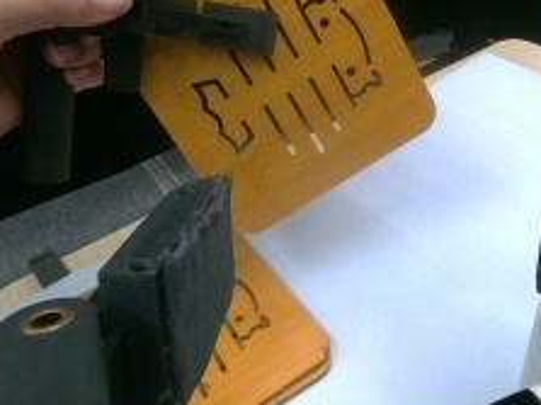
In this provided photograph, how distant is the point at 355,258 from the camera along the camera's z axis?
1.173 feet

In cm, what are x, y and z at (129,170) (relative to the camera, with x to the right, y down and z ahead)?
(-40.4, -9.5, 160.5)

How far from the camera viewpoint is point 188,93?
0.296 meters

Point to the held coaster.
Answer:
[311,64]

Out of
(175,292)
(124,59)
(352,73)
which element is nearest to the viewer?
(175,292)

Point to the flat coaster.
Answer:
(251,348)

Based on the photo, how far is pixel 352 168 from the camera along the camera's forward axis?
0.318 meters

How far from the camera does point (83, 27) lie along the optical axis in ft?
0.855

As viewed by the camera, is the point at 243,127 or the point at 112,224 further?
the point at 112,224

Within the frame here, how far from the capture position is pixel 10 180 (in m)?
1.342

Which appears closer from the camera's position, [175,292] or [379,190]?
[175,292]

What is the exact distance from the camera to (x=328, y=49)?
29.5cm

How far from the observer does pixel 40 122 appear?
0.288m

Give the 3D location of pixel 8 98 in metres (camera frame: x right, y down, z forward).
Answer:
(-0.133, -0.054, 0.287)

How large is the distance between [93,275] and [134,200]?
116.9 centimetres

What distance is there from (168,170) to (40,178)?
127.2 cm

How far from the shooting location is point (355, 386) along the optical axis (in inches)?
11.45

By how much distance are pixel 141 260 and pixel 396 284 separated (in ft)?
0.932

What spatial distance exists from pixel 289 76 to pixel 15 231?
4.684 ft
